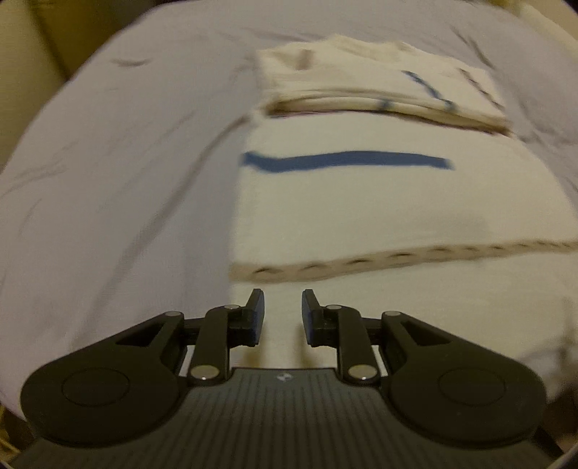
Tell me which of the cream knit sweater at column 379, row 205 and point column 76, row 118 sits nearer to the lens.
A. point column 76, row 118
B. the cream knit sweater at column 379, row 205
B

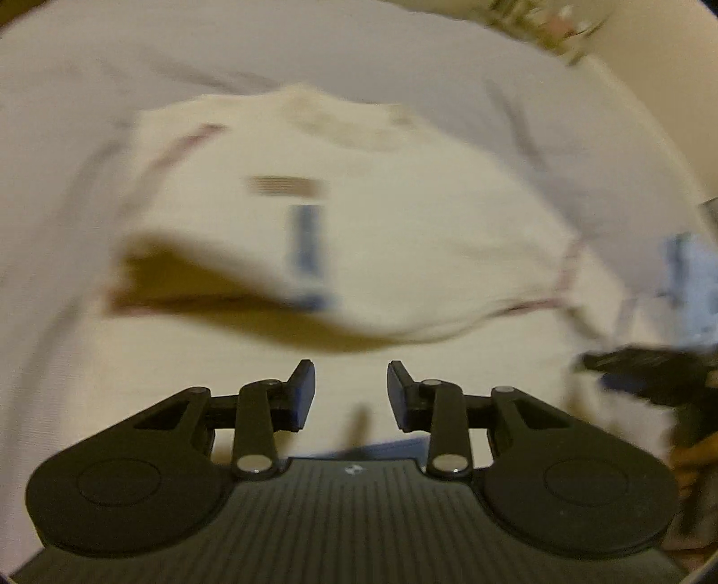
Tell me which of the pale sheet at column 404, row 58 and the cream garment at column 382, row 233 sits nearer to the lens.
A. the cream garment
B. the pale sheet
A

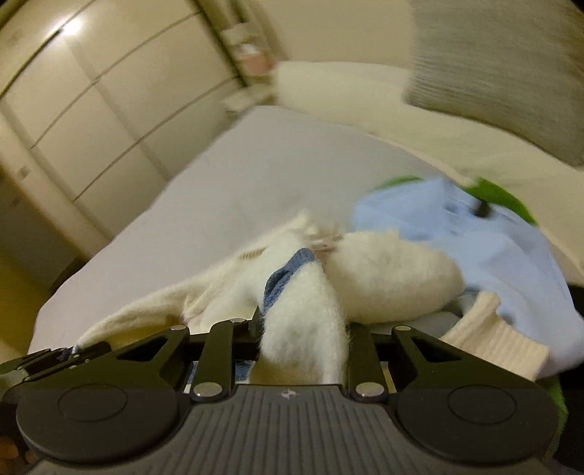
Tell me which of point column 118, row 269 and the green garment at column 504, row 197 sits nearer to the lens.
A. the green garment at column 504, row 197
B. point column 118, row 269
A

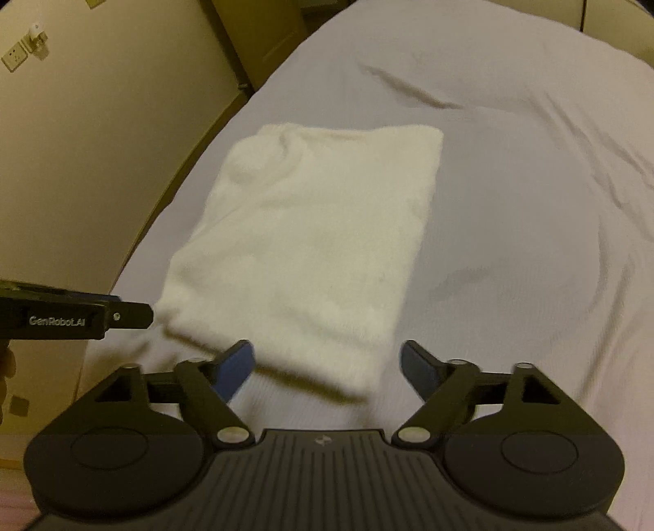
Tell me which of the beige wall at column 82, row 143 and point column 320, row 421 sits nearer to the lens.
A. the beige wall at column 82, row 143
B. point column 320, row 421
B

